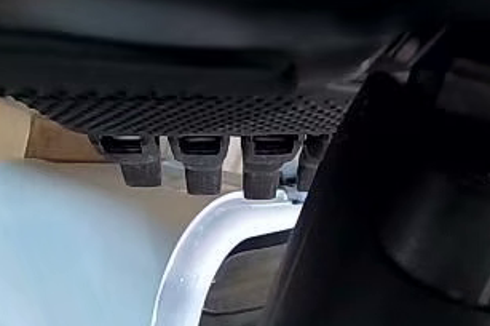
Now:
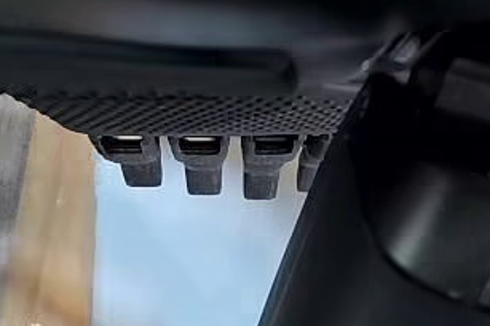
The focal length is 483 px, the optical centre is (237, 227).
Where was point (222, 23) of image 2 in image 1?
on the gripper
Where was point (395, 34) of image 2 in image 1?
on the gripper
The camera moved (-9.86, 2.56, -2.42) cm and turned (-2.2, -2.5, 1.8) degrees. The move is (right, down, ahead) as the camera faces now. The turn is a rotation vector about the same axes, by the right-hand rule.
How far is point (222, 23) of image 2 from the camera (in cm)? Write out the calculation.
Match in image 1: it moves with the camera, so can't triangulate
Depth ≈ 5.1 cm
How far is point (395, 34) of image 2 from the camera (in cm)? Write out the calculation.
Match in image 1: it moves with the camera, so can't triangulate
Depth ≈ 5.1 cm
